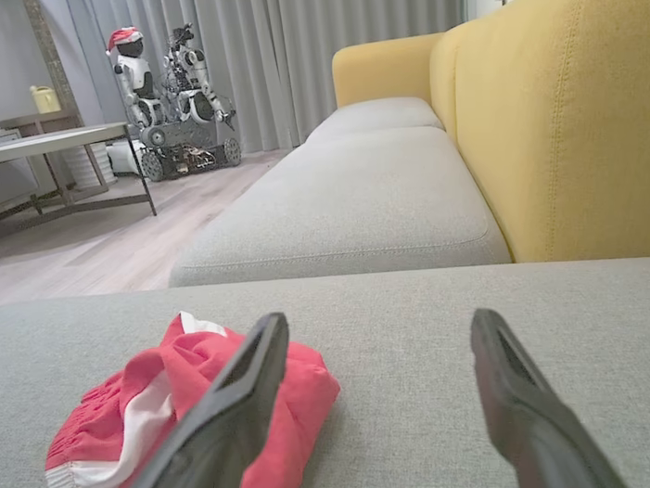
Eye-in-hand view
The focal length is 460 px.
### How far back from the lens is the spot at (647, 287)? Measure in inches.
Roughly 15.2 in.

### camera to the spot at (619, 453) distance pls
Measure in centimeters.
Roughly 22.7 cm from the viewpoint.

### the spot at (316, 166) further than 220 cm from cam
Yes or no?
No

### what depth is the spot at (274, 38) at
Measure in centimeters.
About 373.2 cm from the camera.

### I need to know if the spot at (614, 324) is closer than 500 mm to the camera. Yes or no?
Yes

